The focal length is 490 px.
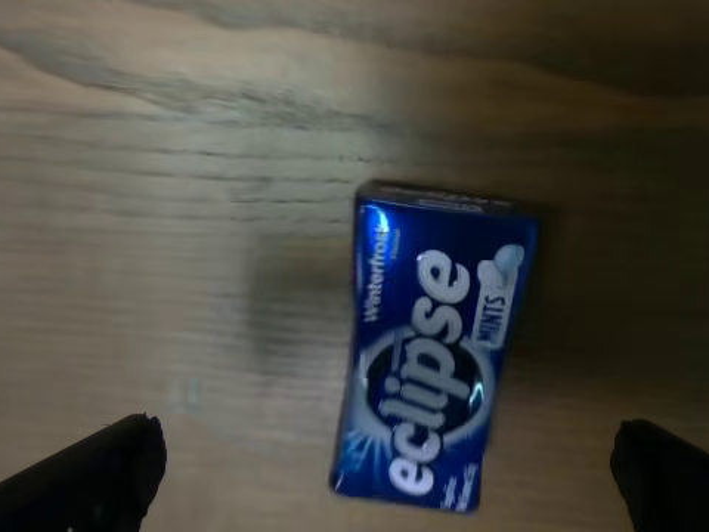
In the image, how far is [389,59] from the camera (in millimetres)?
110

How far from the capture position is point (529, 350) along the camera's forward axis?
0.13 meters

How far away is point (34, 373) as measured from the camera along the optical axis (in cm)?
14.7

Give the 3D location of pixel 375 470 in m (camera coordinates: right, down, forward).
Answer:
(0.005, 0.050, 0.117)

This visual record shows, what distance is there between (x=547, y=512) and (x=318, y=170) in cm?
12.0

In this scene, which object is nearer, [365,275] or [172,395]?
[365,275]

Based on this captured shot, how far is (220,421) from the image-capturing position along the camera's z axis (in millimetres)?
144

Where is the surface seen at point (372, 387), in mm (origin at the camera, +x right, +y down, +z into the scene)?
(4, 28, 110)

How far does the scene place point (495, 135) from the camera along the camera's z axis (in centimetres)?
11.2

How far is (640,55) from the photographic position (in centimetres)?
10.3

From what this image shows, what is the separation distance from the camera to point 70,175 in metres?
0.13

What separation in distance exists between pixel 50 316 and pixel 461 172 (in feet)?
0.39

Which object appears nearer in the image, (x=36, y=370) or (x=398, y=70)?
(x=398, y=70)

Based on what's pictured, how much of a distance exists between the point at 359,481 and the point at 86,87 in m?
0.12

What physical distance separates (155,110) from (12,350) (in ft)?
0.27

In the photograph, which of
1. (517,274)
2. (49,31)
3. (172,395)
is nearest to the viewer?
(517,274)

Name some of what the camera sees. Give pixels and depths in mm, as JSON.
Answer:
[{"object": "blue mint box", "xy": [433, 362], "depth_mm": 106}, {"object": "table", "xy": [102, 222], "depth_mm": 130}]

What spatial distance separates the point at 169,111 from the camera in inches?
4.72
